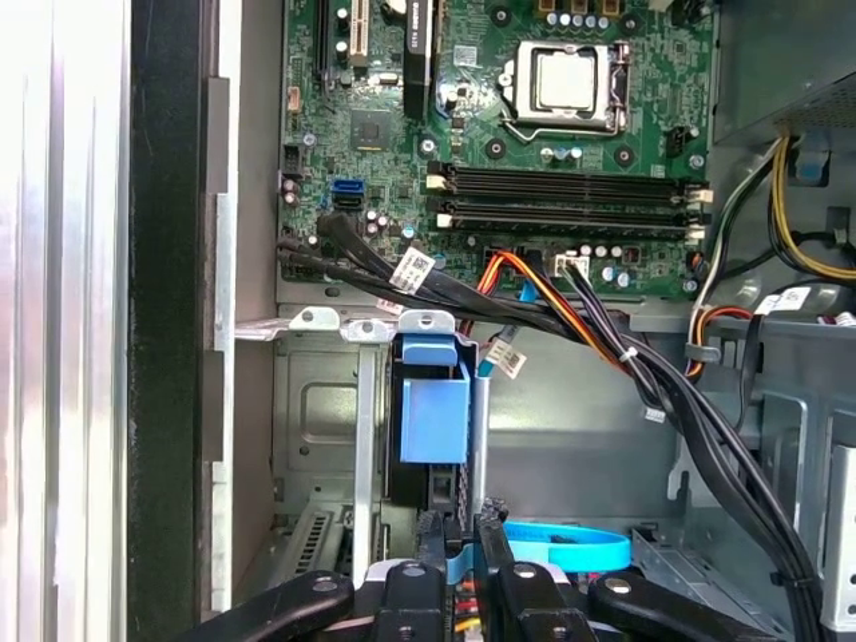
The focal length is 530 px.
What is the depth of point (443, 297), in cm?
24.1
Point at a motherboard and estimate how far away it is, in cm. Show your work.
Position in the image: (474, 127)
Endpoints: (282, 142), (707, 150)
Size in pixels = √((707 − 282)² + (150 − 142)²) = 425 px
True size ≈ 24.7 cm
Depth = focal length × true size ÷ size in pixels = 530 × 24.7 ÷ 425 = 30.8 cm
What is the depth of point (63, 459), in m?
0.316
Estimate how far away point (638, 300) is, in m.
0.318
